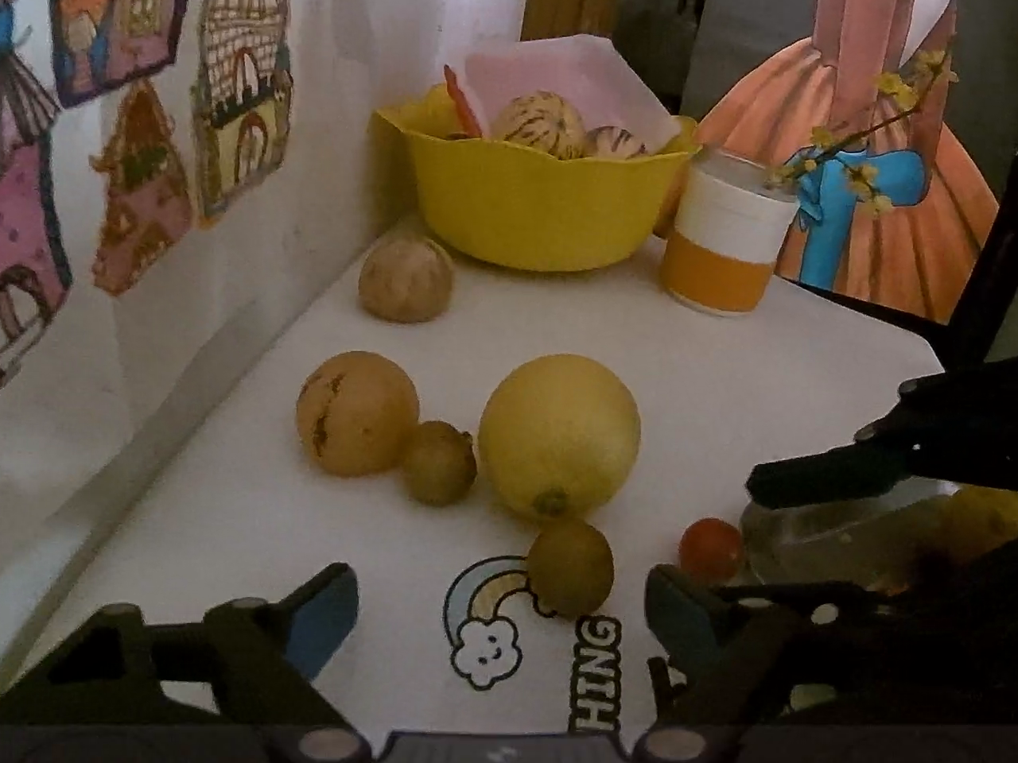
(1) After a vertical flip (top swapped with bottom), which half of the image would the orange-and-white cup be in, right or left?
(1) left (2) right
Solution: 2
(2) What sign is the orange-and-white cup's horizontal offset from centre if rightward counts as positive, negative or positive?
(1) positive (2) negative
Solution: 1
